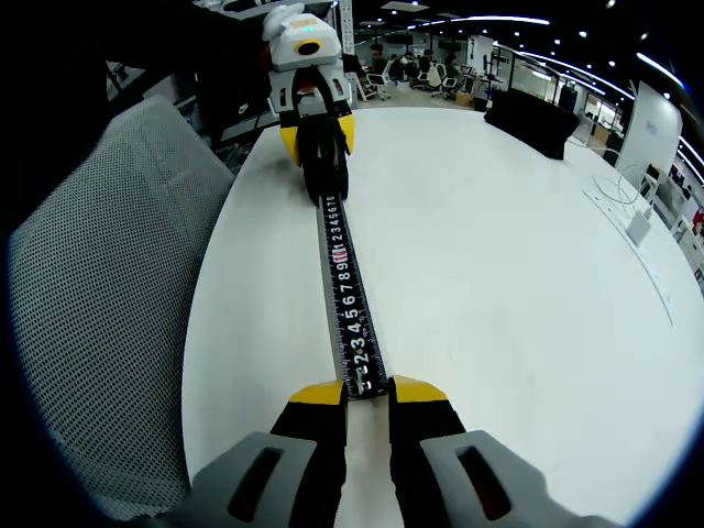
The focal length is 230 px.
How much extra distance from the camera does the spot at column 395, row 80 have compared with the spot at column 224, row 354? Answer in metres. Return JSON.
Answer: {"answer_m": 3.323}
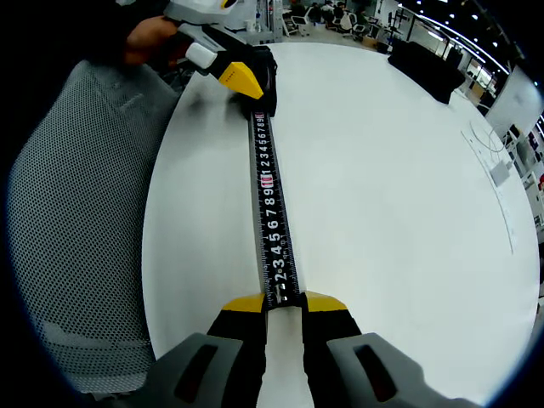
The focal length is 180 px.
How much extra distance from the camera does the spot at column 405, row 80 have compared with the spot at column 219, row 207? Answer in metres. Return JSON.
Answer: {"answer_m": 0.136}
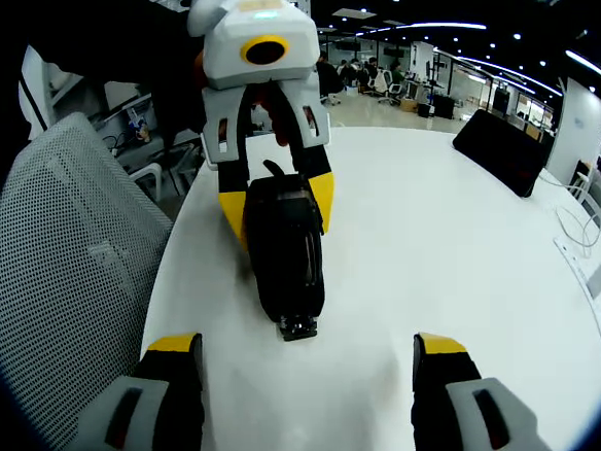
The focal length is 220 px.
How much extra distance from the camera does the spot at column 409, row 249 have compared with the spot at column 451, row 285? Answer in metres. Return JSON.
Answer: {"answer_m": 0.035}
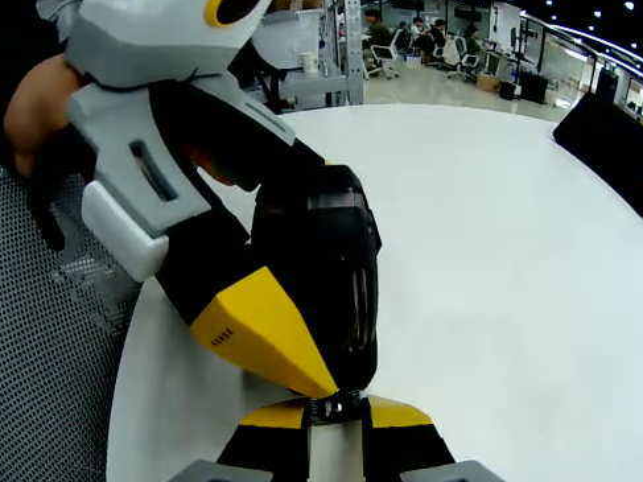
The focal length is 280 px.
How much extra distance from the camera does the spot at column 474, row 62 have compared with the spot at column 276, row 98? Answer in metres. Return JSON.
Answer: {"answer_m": 2.611}
